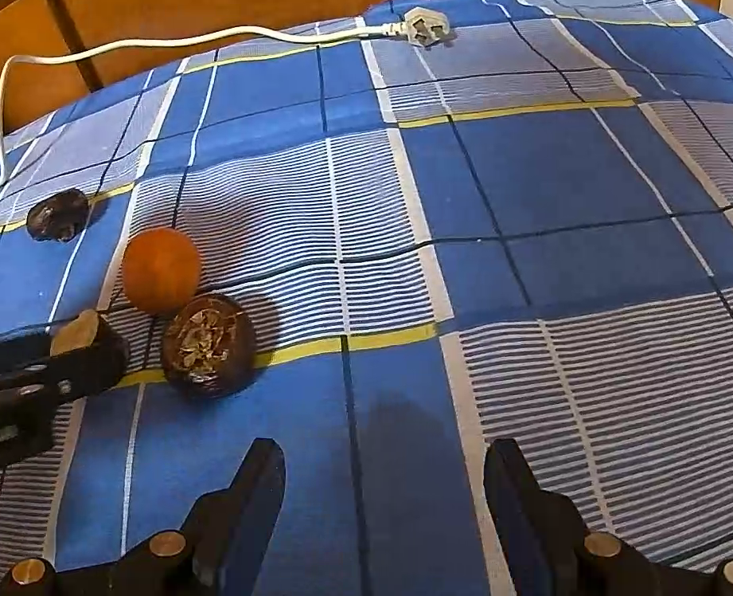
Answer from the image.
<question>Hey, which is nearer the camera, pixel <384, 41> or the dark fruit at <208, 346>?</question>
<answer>the dark fruit at <208, 346></answer>
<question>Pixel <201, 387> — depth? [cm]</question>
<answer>17.9 cm</answer>
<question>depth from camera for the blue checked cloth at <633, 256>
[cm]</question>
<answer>20.4 cm</answer>
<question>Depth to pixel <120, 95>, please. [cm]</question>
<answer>41.3 cm</answer>
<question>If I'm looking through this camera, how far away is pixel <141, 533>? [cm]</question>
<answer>15.5 cm</answer>
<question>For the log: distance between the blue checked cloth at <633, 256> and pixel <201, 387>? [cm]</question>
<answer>19.7 cm</answer>
